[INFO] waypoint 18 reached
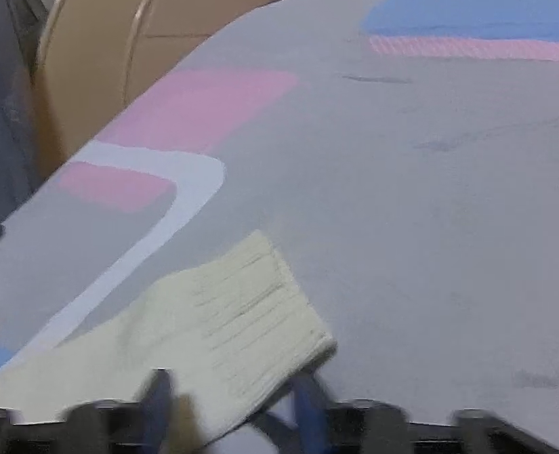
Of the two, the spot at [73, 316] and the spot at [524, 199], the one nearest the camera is the spot at [524, 199].
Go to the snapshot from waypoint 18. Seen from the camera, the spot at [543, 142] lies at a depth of 21.3 cm.
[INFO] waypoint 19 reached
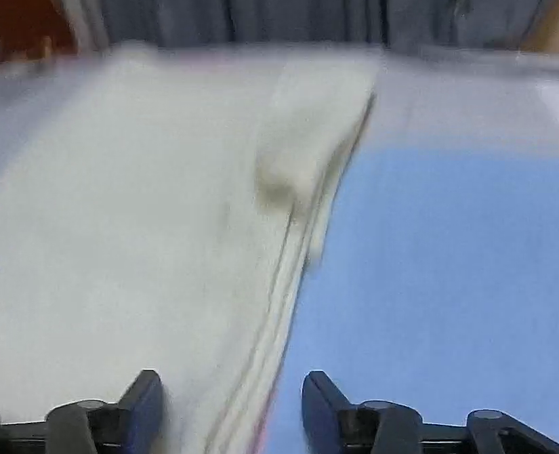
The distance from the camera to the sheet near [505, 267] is 19.3 cm.
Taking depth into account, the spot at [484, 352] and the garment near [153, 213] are 14.5 cm apart.
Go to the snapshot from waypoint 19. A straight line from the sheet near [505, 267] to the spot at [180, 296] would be 13.0 cm long.
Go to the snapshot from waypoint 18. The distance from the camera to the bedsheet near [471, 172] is 21.8 cm.
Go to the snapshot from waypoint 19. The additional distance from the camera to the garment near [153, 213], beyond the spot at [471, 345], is 4.6 cm.
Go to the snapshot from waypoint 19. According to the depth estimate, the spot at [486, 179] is 23.8 cm from the camera.
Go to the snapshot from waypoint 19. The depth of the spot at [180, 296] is 17.7 cm.
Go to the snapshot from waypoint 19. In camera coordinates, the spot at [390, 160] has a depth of 25.4 cm.
